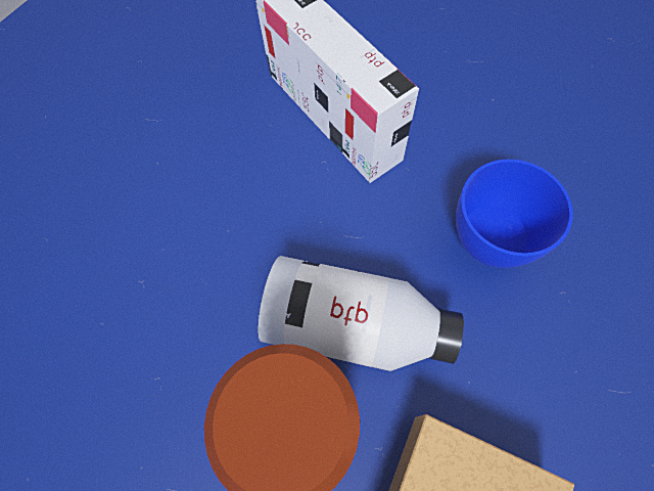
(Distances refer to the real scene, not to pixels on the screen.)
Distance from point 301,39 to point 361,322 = 183 mm
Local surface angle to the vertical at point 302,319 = 59°
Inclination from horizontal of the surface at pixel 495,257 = 85°
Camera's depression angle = 67°
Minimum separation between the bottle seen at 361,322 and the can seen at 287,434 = 14 mm
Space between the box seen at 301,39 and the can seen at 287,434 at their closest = 148 mm
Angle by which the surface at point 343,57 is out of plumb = 90°
